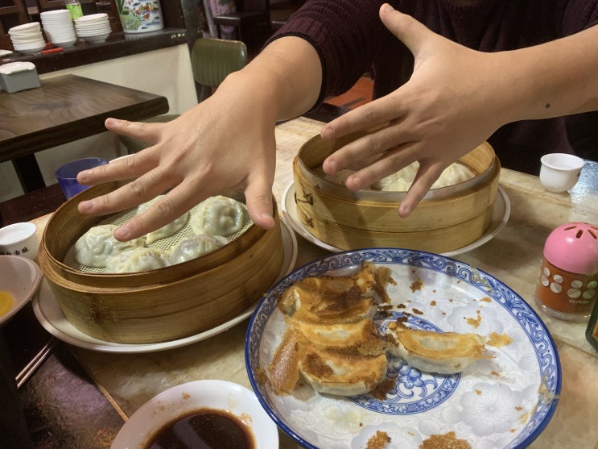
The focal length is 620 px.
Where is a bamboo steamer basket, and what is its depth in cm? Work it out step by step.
Location: (161, 287)
Edges: (47, 280), (270, 284)
Size in pixels = √((270 − 47)² + (284 − 280)²) = 223 px
Real size ≈ 20.0 cm
Distance = focal length × real size ÷ size in pixels = 620 × 20.0 ÷ 223 = 55.6 cm
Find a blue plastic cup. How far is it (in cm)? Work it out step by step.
Location: (73, 171)
Edges: (60, 188), (101, 157)
Size in pixels = √((101 − 60)² + (188 − 157)²) = 51 px
Real size ≈ 7.0 cm
Distance = focal length × real size ÷ size in pixels = 620 × 7.0 ÷ 51 = 85.1 cm
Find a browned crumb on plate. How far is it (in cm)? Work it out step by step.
Location: (444, 442)
Edges: (422, 442), (470, 445)
Size in pixels = √((470 − 422)² + (445 − 442)²) = 48 px
Real size ≈ 3.8 cm
Distance = focal length × real size ÷ size in pixels = 620 × 3.8 ÷ 48 = 49.1 cm
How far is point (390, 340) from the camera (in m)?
0.55
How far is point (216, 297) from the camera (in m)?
0.56
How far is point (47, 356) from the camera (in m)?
0.58
